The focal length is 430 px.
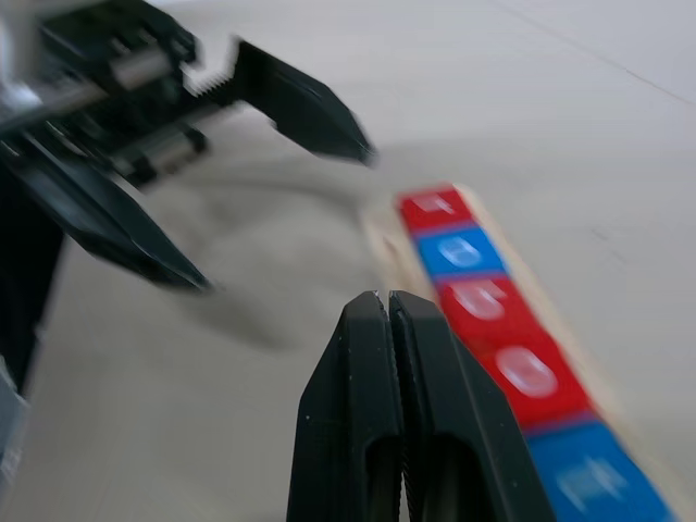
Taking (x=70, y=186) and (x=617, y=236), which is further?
(x=617, y=236)

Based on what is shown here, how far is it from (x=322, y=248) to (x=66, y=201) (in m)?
0.111

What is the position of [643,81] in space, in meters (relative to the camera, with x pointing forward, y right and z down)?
(0.290, 0.207, -0.123)

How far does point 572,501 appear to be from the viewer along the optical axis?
110 millimetres

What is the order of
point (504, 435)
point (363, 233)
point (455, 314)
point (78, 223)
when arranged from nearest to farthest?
point (504, 435)
point (78, 223)
point (455, 314)
point (363, 233)

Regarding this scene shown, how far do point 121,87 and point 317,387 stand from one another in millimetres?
126

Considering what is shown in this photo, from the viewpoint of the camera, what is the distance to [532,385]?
0.449ft

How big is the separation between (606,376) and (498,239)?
0.238 feet

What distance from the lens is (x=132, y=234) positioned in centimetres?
11.9

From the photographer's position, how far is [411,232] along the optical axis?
19.8 cm

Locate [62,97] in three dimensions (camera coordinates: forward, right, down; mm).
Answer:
(130, -85, -50)

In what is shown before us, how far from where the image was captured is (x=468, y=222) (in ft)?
0.645

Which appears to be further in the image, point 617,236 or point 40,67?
point 617,236

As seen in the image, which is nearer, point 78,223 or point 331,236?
point 78,223

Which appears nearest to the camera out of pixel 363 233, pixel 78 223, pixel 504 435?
pixel 504 435

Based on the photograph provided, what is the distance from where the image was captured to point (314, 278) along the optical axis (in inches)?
7.67

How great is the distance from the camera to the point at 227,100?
18.0 cm

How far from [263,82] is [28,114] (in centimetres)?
8.3

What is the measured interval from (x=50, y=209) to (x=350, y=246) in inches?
4.84

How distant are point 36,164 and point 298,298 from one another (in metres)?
0.105

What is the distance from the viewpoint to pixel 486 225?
0.664ft

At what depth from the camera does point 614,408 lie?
0.138 metres

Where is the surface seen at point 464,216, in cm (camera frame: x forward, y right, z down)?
(20.0, 5.7, -2.0)
